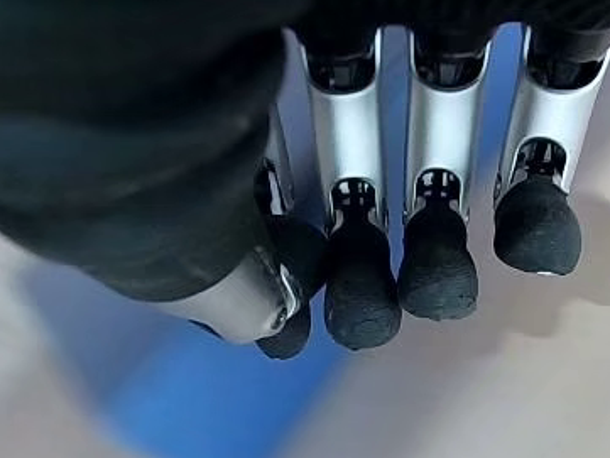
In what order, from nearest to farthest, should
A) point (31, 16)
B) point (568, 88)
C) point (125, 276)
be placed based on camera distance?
point (31, 16) → point (125, 276) → point (568, 88)

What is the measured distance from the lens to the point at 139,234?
6.2 centimetres

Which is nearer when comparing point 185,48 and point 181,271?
point 185,48

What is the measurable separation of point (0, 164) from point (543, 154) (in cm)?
10.9

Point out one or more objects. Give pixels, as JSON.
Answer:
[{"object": "flat blue folder", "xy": [185, 399]}]

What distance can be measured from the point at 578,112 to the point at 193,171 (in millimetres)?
95

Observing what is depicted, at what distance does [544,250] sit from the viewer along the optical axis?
0.365 feet

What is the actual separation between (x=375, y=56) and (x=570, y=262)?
0.196ft

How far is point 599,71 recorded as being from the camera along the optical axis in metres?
0.11

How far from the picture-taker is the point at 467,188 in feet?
0.43

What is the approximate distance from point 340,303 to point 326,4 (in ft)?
0.17

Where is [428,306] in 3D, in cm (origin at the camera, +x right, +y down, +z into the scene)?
(2.6, 1.6, 10.7)

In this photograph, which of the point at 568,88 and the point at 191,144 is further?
the point at 568,88

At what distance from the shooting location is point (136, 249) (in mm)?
64

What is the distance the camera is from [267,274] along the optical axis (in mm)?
94

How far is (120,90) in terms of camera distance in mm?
52

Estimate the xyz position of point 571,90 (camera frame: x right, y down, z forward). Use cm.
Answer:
(5.6, -2.9, 11.4)

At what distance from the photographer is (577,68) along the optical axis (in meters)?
0.11
